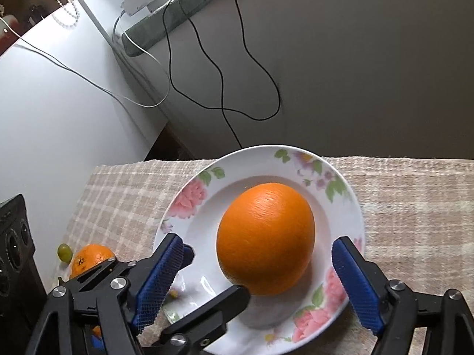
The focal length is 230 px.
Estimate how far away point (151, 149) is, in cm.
68.8
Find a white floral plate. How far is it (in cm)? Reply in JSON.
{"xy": [273, 326], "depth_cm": 12.9}
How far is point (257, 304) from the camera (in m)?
0.154
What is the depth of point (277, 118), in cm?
56.0
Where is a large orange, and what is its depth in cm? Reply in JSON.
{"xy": [267, 228], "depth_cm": 12.3}
